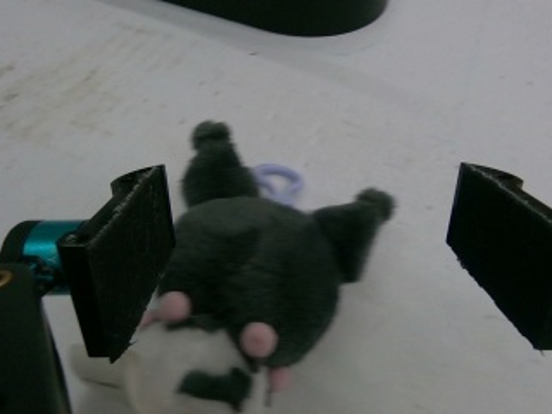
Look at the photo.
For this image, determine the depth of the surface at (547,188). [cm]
About 20.6 centimeters.
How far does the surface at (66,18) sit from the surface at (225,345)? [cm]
About 29.3 centimeters.
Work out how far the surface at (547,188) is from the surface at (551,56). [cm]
About 14.1 centimeters.
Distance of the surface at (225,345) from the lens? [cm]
About 11.5 centimeters.
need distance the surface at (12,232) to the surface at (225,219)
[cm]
About 6.1 centimeters.
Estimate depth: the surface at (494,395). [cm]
About 14.5 centimeters.
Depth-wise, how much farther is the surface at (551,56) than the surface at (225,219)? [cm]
About 15.3 centimeters.
